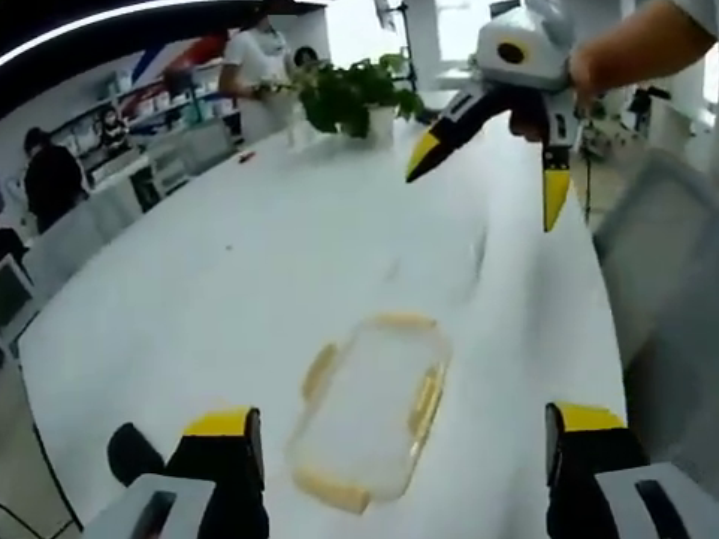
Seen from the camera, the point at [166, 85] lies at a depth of 318.4cm.
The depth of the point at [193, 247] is 58.6cm.
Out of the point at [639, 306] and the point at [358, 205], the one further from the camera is the point at [358, 205].
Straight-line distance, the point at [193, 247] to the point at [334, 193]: 31.5cm.
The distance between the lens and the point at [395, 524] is 17.6cm.
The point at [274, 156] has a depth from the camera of 102.1cm.
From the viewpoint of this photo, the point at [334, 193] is 65.0cm away.
